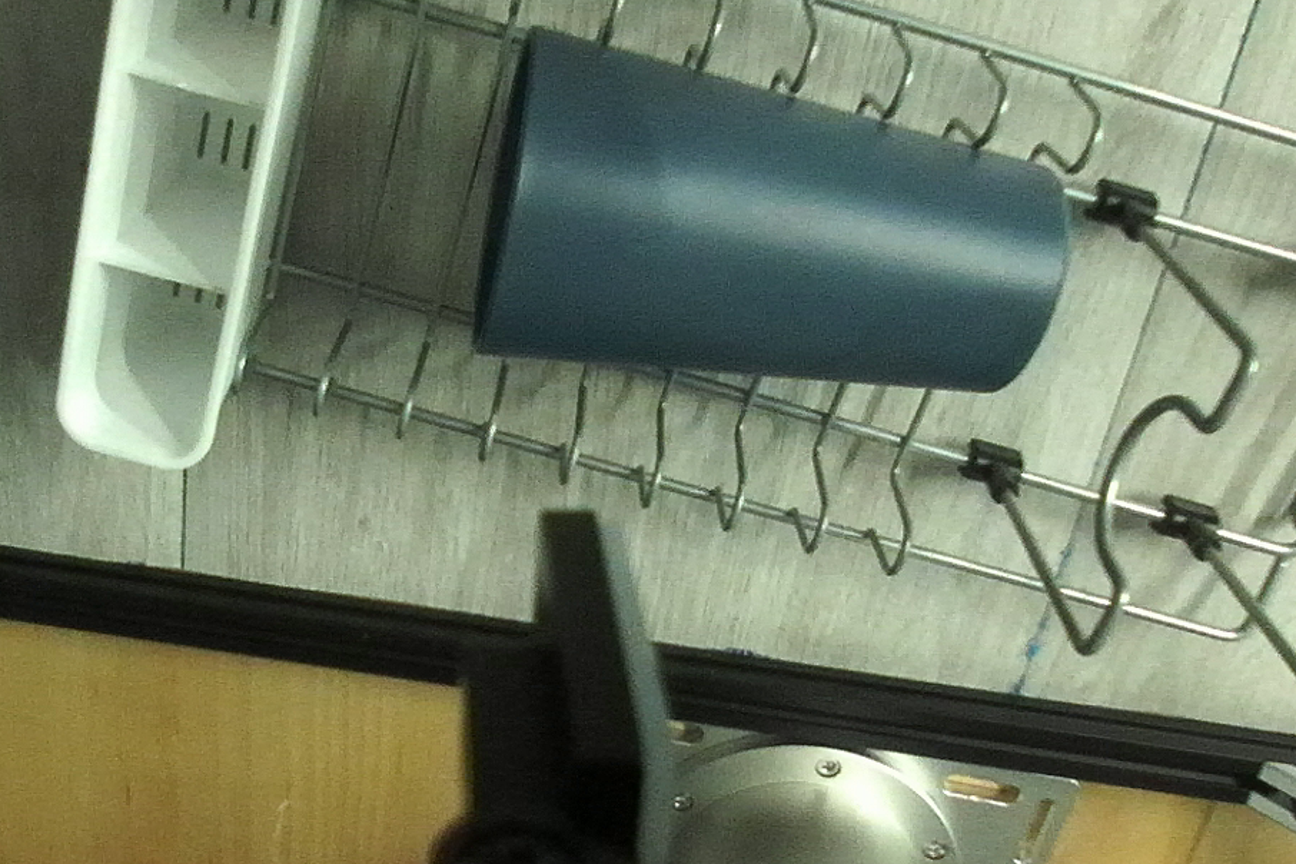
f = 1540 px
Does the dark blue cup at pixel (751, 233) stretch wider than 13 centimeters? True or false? False.
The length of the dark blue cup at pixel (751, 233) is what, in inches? 6.0
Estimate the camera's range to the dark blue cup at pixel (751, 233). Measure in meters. 0.398
